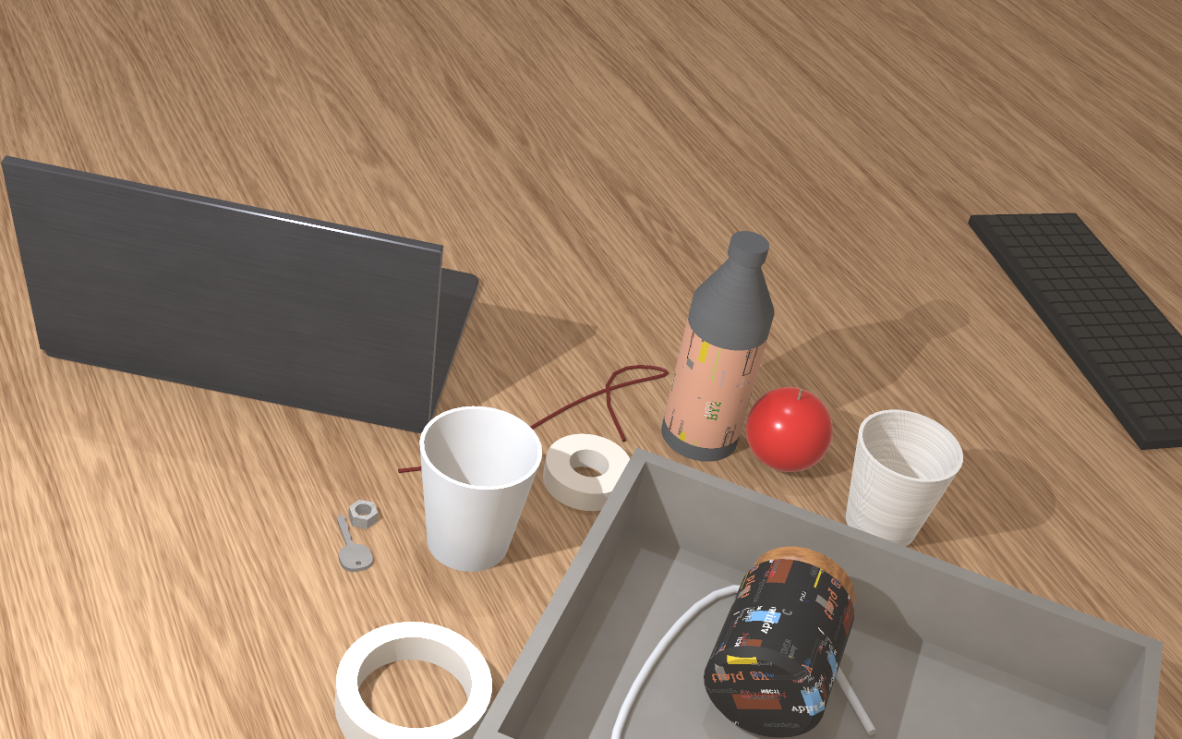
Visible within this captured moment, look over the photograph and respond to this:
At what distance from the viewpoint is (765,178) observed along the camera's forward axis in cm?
161.6

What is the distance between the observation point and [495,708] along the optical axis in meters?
0.93

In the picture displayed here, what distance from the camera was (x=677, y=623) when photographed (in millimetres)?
1091

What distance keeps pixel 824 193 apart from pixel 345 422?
2.106 ft

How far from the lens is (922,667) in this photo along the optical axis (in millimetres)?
1101

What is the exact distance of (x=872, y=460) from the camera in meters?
1.14

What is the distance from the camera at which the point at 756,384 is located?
1.34 meters

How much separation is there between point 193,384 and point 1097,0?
1.50 m

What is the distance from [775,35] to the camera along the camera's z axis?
1.89 metres

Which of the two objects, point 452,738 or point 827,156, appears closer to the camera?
point 452,738

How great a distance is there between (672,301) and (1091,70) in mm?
855

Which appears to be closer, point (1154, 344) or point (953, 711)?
point (953, 711)

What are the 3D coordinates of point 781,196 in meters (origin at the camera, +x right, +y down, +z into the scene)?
(0.203, -0.184, 1.593)

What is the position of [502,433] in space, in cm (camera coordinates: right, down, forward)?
(-6.6, 4.8, 111.3)

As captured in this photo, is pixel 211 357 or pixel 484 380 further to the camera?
pixel 484 380

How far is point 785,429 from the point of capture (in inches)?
47.56

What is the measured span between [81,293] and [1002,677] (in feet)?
2.48
